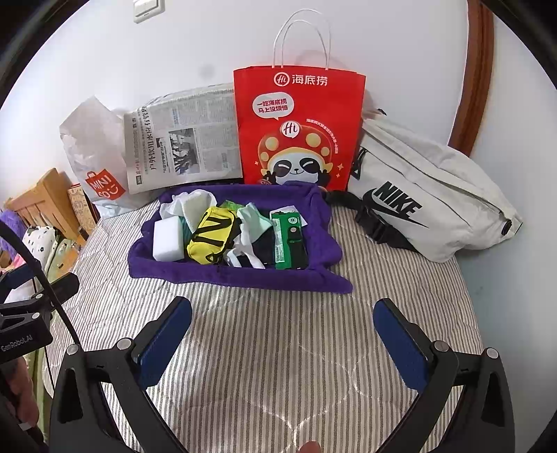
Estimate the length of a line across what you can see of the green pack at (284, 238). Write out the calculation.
Physical span ≈ 5.1 cm
Opposite edges: (274, 240), (303, 237)
Span in the image = √((303 − 274)² + (240 − 237)²) = 29 px
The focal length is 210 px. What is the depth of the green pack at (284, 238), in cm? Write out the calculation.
Distance from the camera = focal length × physical span / span in the image = 210 × 5.1 / 29 = 36.9 cm
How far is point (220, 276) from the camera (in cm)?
31.4
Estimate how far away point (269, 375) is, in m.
0.240
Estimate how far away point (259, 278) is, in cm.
31.2
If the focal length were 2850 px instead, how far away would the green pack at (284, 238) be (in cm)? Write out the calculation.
Distance from the camera = focal length × physical span / span in the image = 2850 × 5.1 / 29 = 501.2 cm
